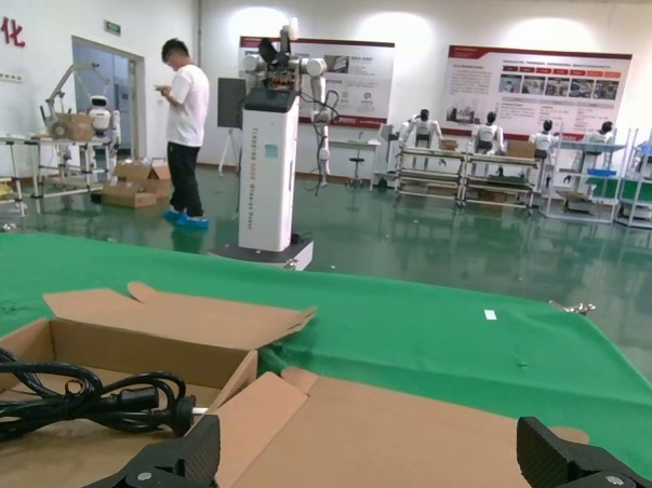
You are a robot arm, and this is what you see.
Question: How long would a straight line from pixel (495, 49) to pixel (336, 163) be? Measure in m.
Answer: about 2.72 m

Question: Find any lid. Give the pixel, then the depth in m.
Answer: (420, 444), 0.38 m

Question: Give me the depth of pixel (117, 110). Measure in m.
Answer: about 5.63 m

